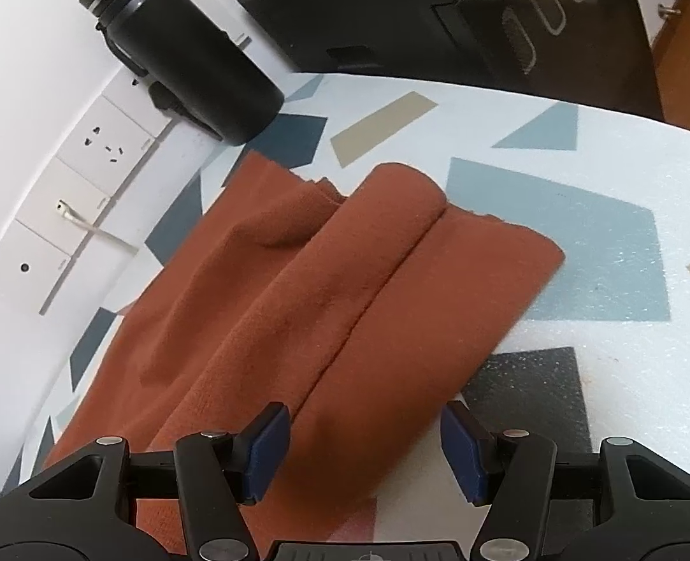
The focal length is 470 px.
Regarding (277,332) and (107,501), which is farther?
(277,332)

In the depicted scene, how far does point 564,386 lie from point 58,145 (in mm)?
550

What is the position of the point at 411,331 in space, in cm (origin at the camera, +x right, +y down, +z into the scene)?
(3.4, 2.6, 24.0)

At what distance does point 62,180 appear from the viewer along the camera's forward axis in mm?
480

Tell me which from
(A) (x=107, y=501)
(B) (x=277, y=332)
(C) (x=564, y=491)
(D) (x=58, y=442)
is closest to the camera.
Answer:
(A) (x=107, y=501)

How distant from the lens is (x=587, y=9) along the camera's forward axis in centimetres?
40.7

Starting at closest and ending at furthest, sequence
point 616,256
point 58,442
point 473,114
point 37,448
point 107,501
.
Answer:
point 107,501
point 616,256
point 473,114
point 58,442
point 37,448

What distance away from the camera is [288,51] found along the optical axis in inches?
20.75

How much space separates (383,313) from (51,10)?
0.504 m

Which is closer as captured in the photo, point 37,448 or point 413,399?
point 413,399

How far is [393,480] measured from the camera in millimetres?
209

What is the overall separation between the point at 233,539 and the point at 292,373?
18.7 centimetres

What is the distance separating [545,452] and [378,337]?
164mm

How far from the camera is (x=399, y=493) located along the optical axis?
0.204 metres

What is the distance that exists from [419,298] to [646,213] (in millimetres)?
127

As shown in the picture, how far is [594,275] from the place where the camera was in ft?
0.659

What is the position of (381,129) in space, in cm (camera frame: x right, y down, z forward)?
(2.8, -12.1, 36.6)

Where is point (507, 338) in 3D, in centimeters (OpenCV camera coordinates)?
(7.6, 2.7, 21.3)

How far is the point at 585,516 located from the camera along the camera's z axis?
13.4 cm

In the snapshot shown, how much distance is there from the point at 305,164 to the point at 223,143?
20.0 cm

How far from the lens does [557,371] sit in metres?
0.190

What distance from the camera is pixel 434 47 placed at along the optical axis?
357mm

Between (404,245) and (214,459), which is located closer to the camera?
(214,459)
